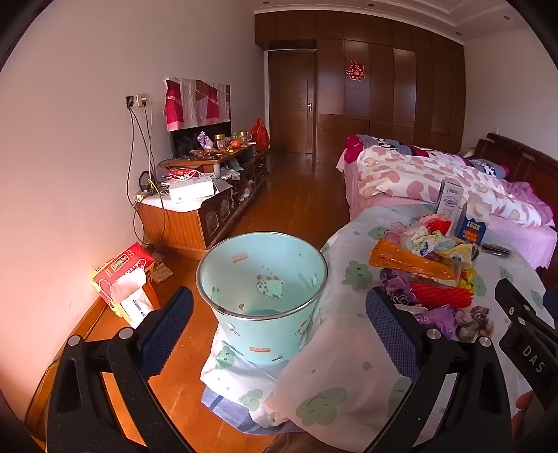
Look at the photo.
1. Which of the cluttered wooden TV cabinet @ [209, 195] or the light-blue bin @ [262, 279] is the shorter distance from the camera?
The light-blue bin, it seems.
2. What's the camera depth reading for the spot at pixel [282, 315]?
The camera is 0.273 m from the spot at pixel [282, 315].
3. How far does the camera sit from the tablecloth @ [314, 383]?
Maybe 0.219 m.
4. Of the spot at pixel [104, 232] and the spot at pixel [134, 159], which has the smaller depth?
The nearer one is the spot at pixel [104, 232].
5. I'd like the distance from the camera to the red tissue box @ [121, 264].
0.857 m.
